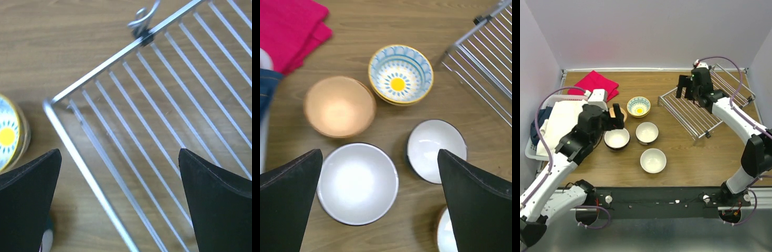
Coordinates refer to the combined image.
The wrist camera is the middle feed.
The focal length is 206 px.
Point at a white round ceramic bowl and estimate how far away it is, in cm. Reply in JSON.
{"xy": [356, 183], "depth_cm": 35.1}
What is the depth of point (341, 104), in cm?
39.4
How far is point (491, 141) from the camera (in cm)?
45.5
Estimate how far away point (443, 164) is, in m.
0.137
